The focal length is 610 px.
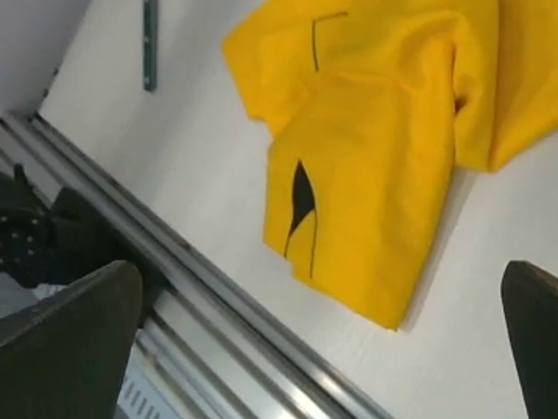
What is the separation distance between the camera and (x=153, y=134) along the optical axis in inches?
24.14

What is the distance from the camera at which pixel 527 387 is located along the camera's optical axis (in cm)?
12.8

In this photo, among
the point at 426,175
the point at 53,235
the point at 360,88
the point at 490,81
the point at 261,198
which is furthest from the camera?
the point at 53,235

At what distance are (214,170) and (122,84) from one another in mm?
189

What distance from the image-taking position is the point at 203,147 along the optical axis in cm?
56.2

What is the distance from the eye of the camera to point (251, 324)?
0.492 m

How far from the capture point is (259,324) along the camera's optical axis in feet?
1.596

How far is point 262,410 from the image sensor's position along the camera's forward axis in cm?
46.6

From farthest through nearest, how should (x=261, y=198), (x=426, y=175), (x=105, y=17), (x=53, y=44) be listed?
(x=53, y=44), (x=105, y=17), (x=261, y=198), (x=426, y=175)

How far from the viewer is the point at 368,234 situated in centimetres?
40.2

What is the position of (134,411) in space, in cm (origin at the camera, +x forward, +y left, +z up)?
(55.4, 12.5, -17.7)

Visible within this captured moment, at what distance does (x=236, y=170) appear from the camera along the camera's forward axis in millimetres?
530

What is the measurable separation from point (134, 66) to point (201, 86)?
11.6 centimetres

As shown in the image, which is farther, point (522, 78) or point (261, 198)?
point (261, 198)

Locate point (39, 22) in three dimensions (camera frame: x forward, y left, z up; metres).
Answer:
(0.790, 0.302, 0.237)

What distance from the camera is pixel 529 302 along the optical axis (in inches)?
4.97

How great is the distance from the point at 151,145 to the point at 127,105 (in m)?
0.070

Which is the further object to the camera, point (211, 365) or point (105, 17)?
point (105, 17)

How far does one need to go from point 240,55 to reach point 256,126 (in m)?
0.075

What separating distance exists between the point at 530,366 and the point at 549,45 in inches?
11.97

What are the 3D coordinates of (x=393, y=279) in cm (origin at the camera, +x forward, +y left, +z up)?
(39.5, -7.5, -4.5)

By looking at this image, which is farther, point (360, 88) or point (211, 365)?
point (211, 365)

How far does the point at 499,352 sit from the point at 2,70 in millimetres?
696
